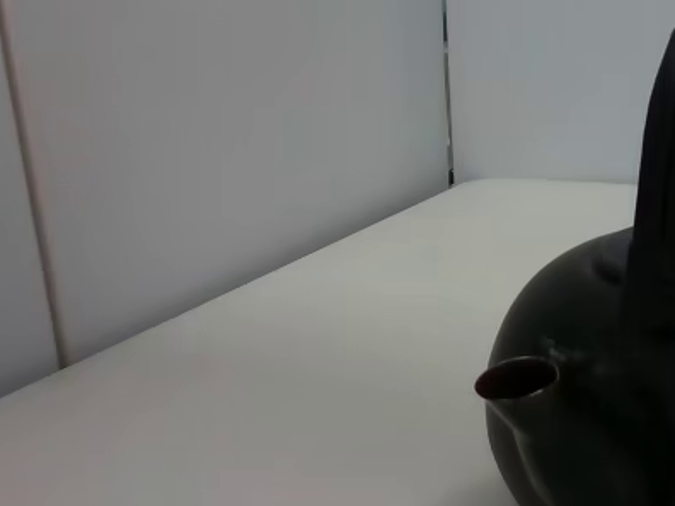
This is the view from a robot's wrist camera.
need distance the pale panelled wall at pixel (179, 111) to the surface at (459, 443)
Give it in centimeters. 25.2 centimetres.
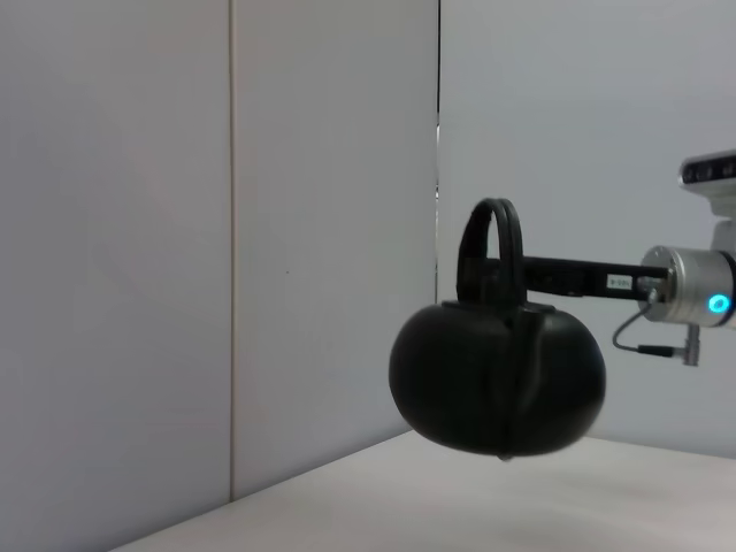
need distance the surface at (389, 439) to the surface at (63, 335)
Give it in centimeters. 46.0 centimetres.
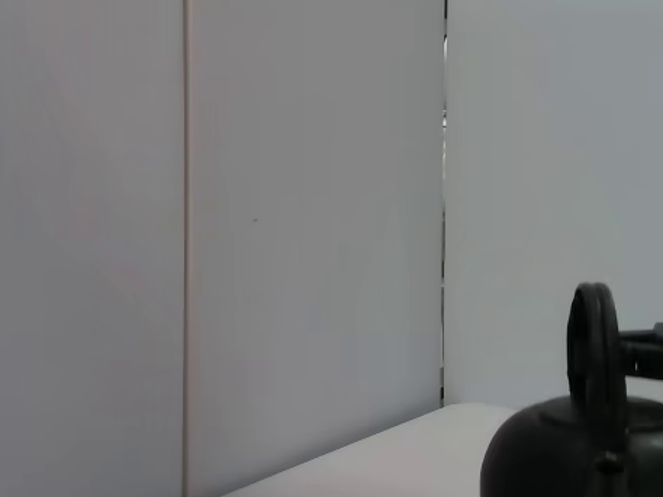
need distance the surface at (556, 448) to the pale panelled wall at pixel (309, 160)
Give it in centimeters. 38.4 centimetres.
